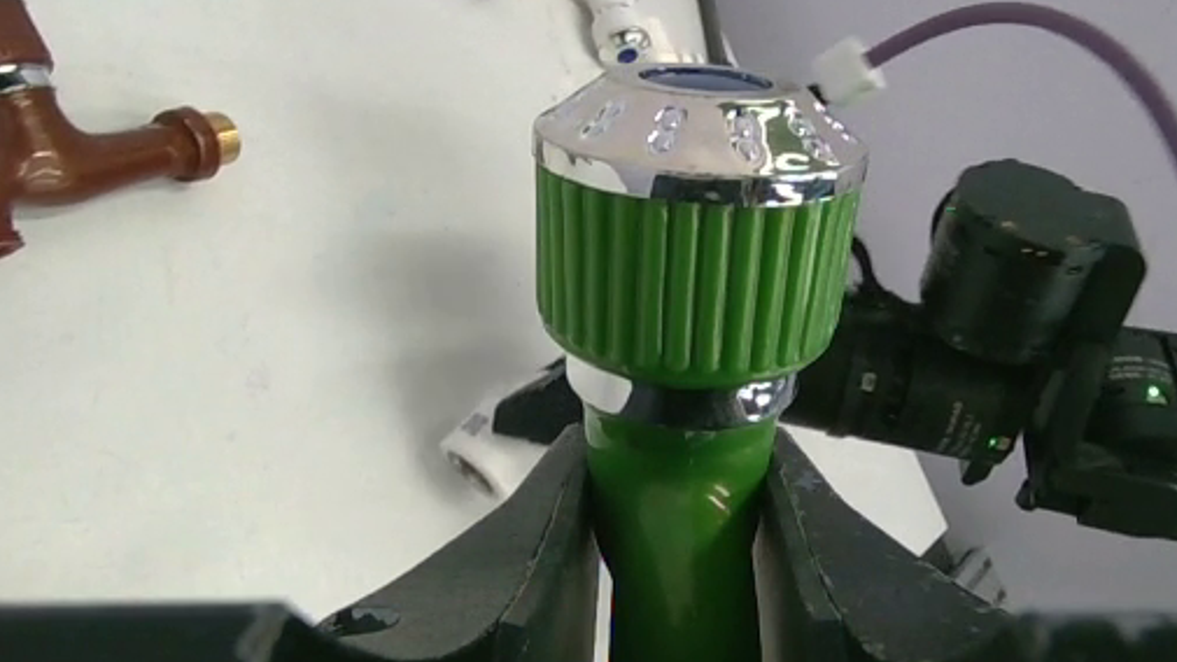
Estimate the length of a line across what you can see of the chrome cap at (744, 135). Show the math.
Actual span ≈ 3.7 cm
Opposite edges: (537, 123), (860, 143)
Span in the image = √((860 − 537)² + (143 − 123)²) = 324 px
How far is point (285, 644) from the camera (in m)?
0.04
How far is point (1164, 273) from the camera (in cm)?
74.0
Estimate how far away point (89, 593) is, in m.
0.27
